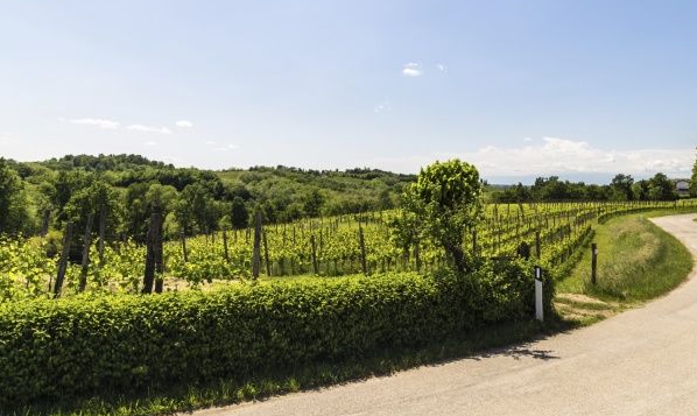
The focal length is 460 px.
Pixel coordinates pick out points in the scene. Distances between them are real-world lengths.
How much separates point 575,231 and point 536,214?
19.3 metres

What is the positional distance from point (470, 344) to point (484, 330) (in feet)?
3.45

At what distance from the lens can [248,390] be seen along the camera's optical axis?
728 centimetres

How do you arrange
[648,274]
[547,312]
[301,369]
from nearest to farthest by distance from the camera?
1. [301,369]
2. [547,312]
3. [648,274]

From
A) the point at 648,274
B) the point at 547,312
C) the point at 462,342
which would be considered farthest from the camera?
the point at 648,274

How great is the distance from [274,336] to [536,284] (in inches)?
265

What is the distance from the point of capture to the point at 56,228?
55.5m

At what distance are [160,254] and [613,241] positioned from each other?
35.1 m

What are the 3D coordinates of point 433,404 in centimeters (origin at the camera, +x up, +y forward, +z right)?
(-294, 687, 126)

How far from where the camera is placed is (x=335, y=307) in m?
8.64

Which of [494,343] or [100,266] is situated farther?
[100,266]

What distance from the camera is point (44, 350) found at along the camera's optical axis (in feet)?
22.1

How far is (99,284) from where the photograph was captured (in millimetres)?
9435

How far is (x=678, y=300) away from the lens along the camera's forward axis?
1412cm

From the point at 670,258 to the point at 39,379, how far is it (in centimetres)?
2506

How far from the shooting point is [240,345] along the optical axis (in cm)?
778

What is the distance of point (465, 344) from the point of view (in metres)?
9.48

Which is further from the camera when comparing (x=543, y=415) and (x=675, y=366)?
(x=675, y=366)

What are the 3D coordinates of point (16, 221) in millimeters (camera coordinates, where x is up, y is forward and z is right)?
(-2002, 66370, -47571)

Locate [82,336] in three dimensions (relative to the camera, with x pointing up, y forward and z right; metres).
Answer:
(-1.92, 6.95, -3.99)

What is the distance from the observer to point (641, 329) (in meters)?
10.9

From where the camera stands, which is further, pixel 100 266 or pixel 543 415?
pixel 100 266

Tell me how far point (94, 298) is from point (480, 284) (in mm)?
7768
